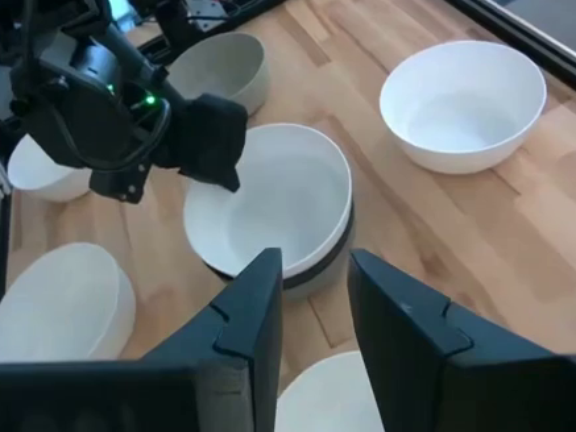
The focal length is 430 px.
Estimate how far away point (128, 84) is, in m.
0.323
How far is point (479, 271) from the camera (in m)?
0.393
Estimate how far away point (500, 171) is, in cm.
44.3
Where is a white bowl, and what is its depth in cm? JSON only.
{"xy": [463, 96], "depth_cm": 50.1}
